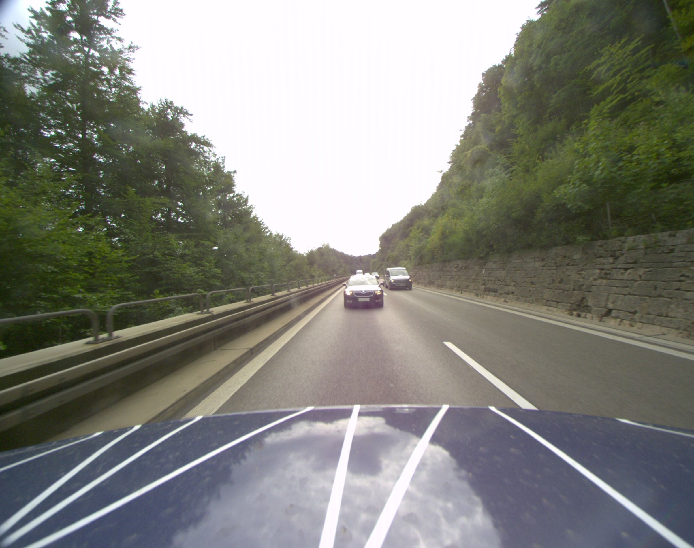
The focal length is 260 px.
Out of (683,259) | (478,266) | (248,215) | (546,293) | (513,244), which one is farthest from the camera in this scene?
(248,215)

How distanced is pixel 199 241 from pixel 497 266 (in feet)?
58.5

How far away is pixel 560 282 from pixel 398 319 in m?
5.48

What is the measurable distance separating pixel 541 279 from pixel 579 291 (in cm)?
179

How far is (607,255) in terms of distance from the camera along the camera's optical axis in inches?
277

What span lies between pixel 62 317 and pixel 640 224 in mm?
16046

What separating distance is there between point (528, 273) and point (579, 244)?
2735 millimetres

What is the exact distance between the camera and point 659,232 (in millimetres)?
6407

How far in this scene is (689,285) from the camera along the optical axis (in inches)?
199

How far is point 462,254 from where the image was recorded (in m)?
16.9

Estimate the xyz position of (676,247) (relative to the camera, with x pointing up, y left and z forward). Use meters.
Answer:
(0.59, -7.26, 5.46)

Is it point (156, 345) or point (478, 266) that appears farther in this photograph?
point (478, 266)

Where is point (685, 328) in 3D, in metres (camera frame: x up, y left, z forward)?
(-1.09, -6.73, 4.93)

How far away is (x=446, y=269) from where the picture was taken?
20.5m

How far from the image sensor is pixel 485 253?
14.2 meters

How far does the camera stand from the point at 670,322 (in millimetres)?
5193

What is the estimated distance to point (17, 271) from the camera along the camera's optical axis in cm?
695

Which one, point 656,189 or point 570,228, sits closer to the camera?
point 656,189

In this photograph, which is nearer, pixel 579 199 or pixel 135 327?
pixel 579 199

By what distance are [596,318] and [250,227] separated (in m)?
32.5

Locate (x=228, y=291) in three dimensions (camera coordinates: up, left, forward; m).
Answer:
(-1.00, 6.85, 15.56)

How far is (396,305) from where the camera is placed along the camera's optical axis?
12.6 meters

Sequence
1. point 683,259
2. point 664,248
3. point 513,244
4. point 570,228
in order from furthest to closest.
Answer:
point 513,244
point 570,228
point 664,248
point 683,259
